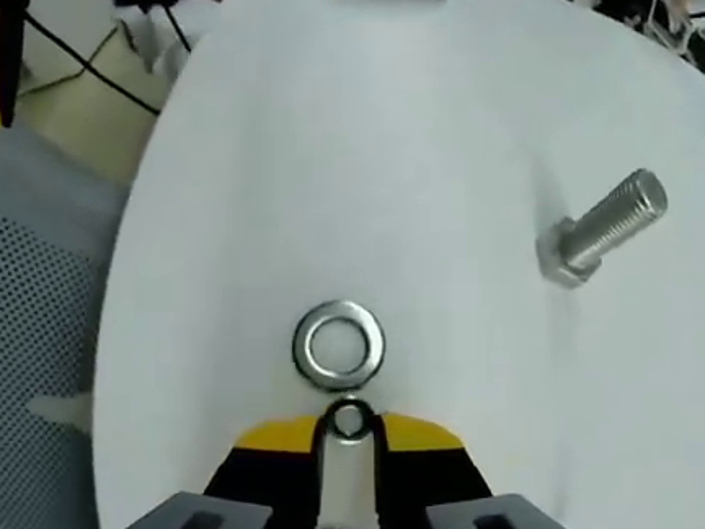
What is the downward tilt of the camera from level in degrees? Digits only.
71
